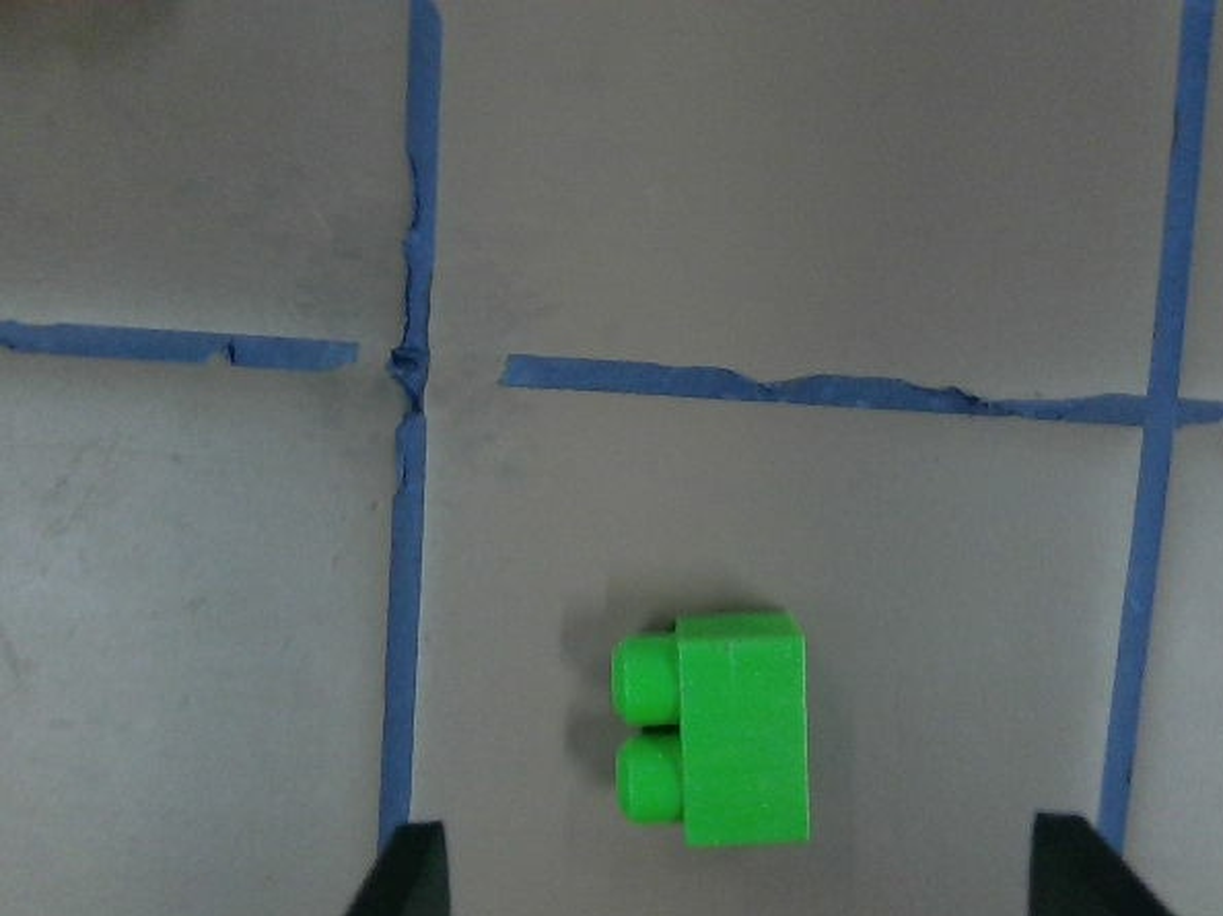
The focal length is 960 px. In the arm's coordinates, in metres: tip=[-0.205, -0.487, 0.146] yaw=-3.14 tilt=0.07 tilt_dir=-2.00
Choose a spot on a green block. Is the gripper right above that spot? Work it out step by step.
Green block: pixel (711, 690)
Going straight down, the gripper lands at: (692, 673)
Gap right in the image ≈ 0.005 m
Gap up in the image ≈ -0.005 m
Image right, in the arm's axes = (cos(yaw), sin(yaw)) = (cos(-3.14), sin(-3.14)) = (-1.000, -0.002)
Image up, in the arm's axes = (-sin(yaw), cos(yaw)) = (0.002, -1.000)
Move = gap right × image right + gap up × image up = 0.005 × (-1.000, -0.002) + (-0.005) × (0.002, -1.000) = (-0.005, 0.005) m
Target = tip + move = (-0.205, -0.487) + (-0.005, 0.005) = (-0.210, -0.482) m
Length of the move = √((-0.005)² + 0.005²) = 0.007 m
Lined up (within 0.02 m)? 0.007 < 0.02, so yes
